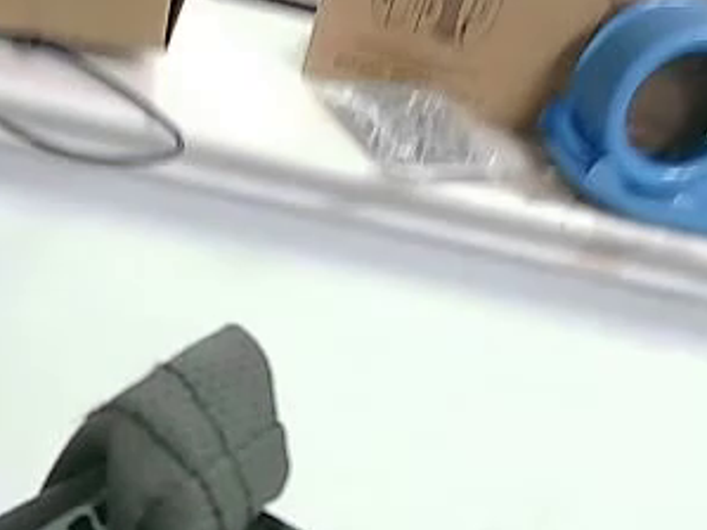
> Measure the straight-line distance from the spot at <497, 188> to the spot at <351, 393>. I need it in centimeters.
12.8
> Measure the straight-line distance from the spot at <3, 301> to the spot at <334, 211>. I need it in centimeters.
16.4
> Measure the straight-line distance from the spot at <10, 169> to the spot at <417, 150>. I need it in centimeters.
19.5
> the depth at the spot at <334, 211>, in centimeters?
50.1
> Estimate depth: the spot at <417, 150>. I need it in centimeters.
53.4
> Along the viewing direction, how far away is the spot at <351, 393>, in centimeters?
55.2
> The spot at <355, 469> vs the spot at <10, 169>: how much deeper into the scene is the first, in centimeters?
9.8
